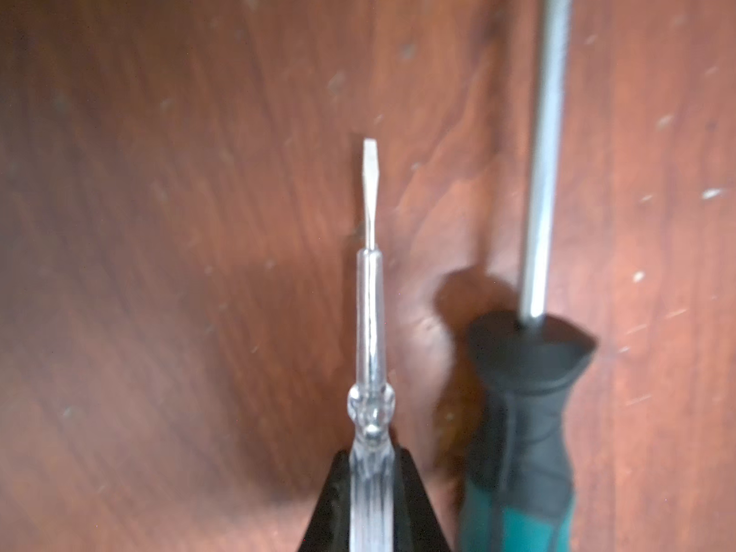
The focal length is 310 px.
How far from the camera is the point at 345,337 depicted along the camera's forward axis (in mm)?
84

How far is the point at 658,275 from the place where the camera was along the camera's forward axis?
89 millimetres

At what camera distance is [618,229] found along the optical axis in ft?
0.28

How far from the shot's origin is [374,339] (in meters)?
0.08

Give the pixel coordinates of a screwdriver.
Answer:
(369, 310)

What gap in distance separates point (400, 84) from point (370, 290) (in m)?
0.04

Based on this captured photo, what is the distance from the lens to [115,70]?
0.07 m

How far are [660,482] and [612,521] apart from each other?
2.2cm

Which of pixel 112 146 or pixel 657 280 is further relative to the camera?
pixel 657 280

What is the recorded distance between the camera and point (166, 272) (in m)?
0.08

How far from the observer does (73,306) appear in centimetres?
7.7

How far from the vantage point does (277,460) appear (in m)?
0.09

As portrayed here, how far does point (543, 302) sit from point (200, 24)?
0.326 feet

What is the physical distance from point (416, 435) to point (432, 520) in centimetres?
2.9

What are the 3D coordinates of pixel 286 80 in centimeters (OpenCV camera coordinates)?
(-1.8, -4.0, 6.9)

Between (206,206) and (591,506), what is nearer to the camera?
(206,206)

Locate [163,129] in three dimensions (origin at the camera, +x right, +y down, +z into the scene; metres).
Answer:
(-0.045, -0.030, 0.069)

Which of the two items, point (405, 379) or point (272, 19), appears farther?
point (405, 379)
